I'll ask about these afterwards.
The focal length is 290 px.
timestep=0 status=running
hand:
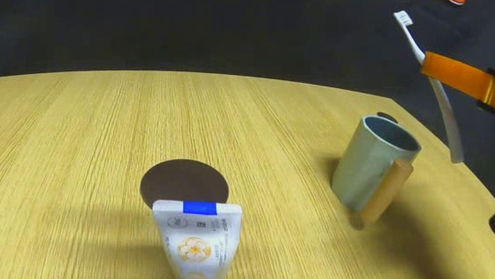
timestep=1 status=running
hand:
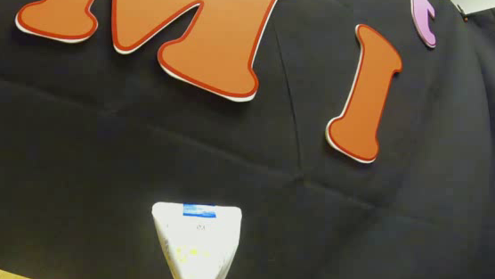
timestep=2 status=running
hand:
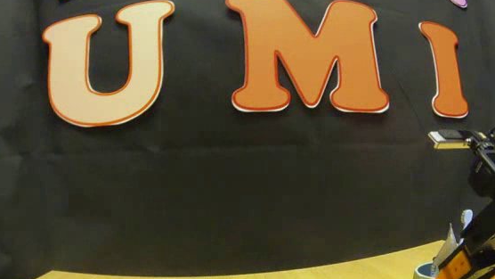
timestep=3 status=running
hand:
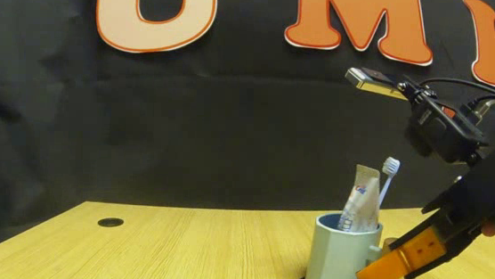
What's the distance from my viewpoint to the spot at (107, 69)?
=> 55.3 cm
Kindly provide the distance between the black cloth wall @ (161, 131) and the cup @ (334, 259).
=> 44.2 cm
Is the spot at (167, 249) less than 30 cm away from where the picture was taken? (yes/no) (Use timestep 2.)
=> no
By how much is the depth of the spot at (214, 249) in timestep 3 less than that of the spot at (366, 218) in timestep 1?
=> 14.0 cm
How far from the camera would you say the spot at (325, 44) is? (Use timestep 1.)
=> 50.2 cm
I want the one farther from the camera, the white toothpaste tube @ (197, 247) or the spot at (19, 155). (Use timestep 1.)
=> the spot at (19, 155)
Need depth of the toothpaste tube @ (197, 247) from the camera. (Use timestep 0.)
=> 13.1 cm
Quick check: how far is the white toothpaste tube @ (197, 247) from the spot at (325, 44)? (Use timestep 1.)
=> 49.0 cm
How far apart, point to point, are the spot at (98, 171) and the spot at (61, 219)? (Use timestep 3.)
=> 15.3 cm
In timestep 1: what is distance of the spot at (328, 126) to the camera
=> 50.1 cm
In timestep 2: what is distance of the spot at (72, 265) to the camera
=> 50.0 cm
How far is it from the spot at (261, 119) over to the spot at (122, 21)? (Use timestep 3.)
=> 38.6 cm
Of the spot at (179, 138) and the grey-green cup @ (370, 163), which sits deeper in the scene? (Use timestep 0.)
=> the spot at (179, 138)
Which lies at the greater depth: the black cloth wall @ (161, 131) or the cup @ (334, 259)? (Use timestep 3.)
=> the black cloth wall
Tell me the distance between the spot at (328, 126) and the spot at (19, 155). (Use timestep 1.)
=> 49.2 cm
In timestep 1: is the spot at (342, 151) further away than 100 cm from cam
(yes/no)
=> no
